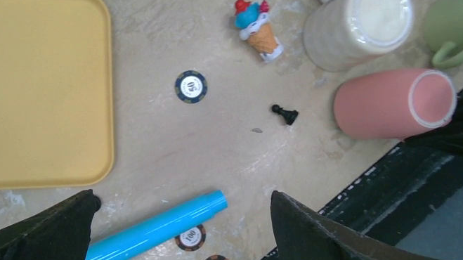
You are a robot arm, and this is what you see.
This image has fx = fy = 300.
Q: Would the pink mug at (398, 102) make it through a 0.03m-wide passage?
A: no
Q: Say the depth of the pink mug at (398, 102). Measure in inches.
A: 11.9in, roughly.
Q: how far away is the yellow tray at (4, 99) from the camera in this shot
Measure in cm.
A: About 33.4cm.
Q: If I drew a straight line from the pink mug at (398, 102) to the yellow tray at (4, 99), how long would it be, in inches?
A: About 16.5in, straight-line.
